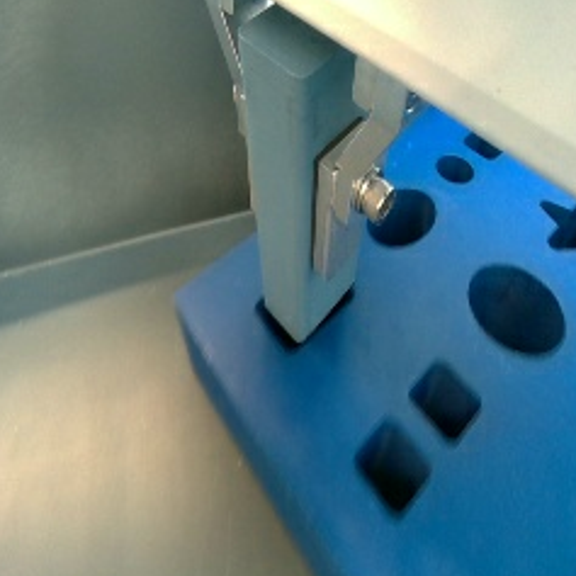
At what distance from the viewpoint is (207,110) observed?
0.258m

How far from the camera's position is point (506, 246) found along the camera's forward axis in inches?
7.83

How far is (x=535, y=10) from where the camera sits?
62mm

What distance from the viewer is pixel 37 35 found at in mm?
218

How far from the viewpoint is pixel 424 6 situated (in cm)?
7.0

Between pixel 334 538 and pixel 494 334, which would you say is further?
pixel 494 334

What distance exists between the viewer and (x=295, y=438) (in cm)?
14.8

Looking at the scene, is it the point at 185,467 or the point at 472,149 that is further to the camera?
the point at 472,149

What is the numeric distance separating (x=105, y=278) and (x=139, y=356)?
0.060 metres

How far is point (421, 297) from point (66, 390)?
0.199 metres

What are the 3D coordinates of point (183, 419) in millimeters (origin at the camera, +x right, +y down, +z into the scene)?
(-57, 54, 206)

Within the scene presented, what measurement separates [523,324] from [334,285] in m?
0.111

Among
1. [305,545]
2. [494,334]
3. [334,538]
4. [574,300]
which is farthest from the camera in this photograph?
[494,334]

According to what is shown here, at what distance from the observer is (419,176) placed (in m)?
0.230

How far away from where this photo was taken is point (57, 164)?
246 millimetres

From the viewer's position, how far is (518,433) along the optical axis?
0.147 metres

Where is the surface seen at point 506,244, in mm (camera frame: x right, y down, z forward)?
(115, -17, 200)

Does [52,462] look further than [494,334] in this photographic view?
No

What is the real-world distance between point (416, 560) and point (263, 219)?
0.104 metres

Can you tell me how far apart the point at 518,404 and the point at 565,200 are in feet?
0.383

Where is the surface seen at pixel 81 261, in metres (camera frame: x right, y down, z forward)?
(-0.147, -0.014, 0.267)

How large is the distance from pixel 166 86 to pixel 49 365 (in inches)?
5.89

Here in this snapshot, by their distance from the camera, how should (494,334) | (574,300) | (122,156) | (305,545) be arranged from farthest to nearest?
(122,156), (494,334), (574,300), (305,545)
